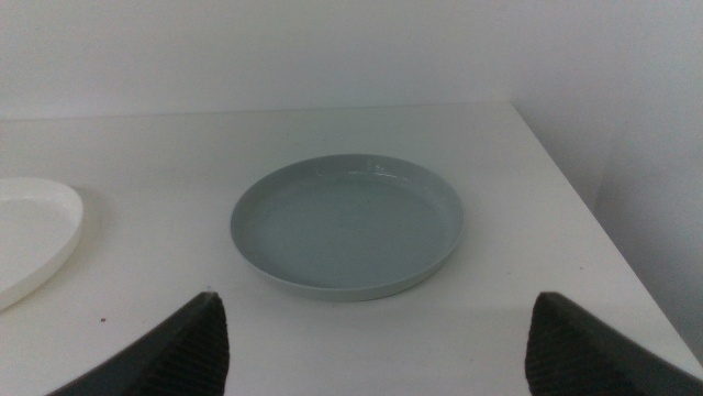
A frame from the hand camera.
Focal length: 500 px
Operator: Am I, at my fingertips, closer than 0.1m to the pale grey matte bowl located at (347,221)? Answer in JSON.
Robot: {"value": false}
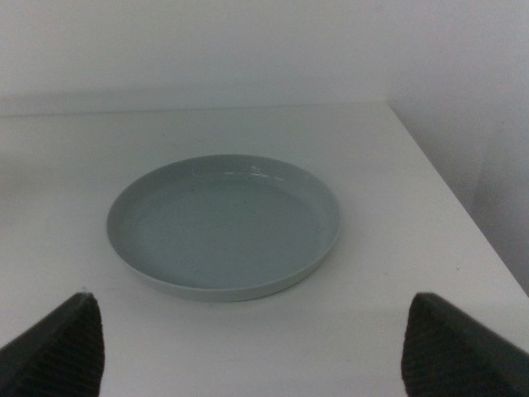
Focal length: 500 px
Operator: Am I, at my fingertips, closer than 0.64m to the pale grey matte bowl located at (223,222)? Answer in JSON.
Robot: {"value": true}
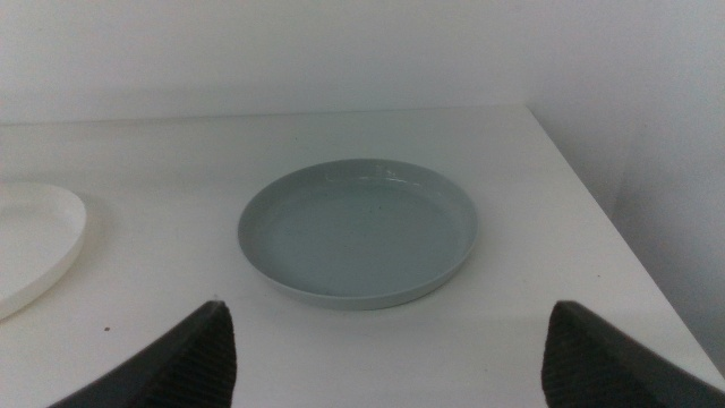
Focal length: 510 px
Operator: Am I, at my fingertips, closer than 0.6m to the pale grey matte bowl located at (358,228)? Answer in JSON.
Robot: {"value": true}
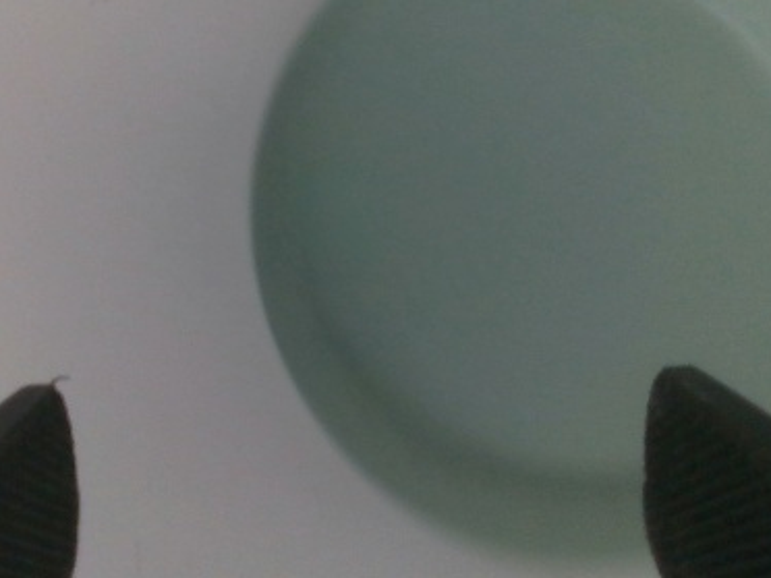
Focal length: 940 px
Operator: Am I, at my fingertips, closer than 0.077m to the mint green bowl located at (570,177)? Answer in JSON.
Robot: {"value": false}
